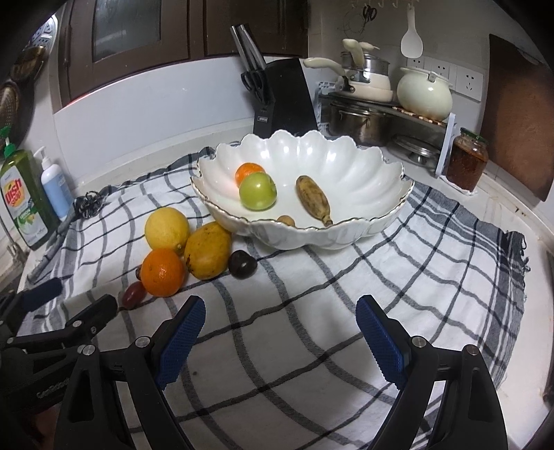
<question>Does the dark plum have a width larger than 50mm?</question>
<answer>Nope.</answer>
<question>Is the rack nearer to the camera than the green apple, or the other way round?</question>
<answer>The green apple.</answer>
<question>Which is the far one, the brown banana or the lemon?</question>
<answer>The brown banana.</answer>
<question>What distance separates the black knife block from the camera (millimetres)?</question>
<answer>About 429mm.</answer>
<question>Which one's further back, the red grape or the white scalloped bowl?</question>
<answer>The white scalloped bowl.</answer>
